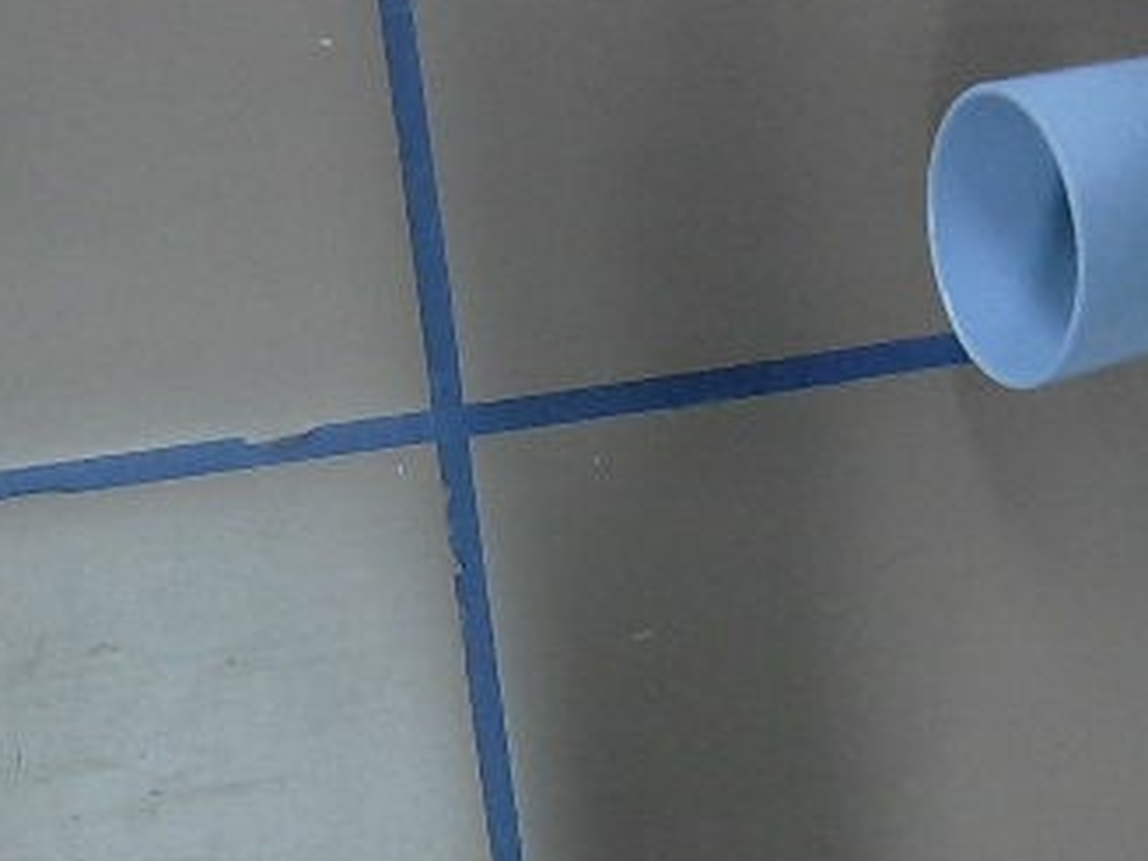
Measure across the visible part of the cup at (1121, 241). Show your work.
True size ≈ 7.4 cm
Edges: (1092, 64), (1140, 354)
Size in pixels = sqrt((1140 - 1092)^2 + (354 - 64)^2) = 294 px
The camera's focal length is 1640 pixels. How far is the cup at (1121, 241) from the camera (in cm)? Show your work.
Depth = focal length * true size / size in pixels = 1640 * 7.4 / 294 = 41.3 cm
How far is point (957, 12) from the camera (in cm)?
47.4
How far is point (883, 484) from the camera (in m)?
0.500
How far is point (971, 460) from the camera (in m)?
0.498
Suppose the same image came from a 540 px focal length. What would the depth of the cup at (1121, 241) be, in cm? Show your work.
Depth = focal length * true size / size in pixels = 540 * 7.4 / 294 = 13.6 cm
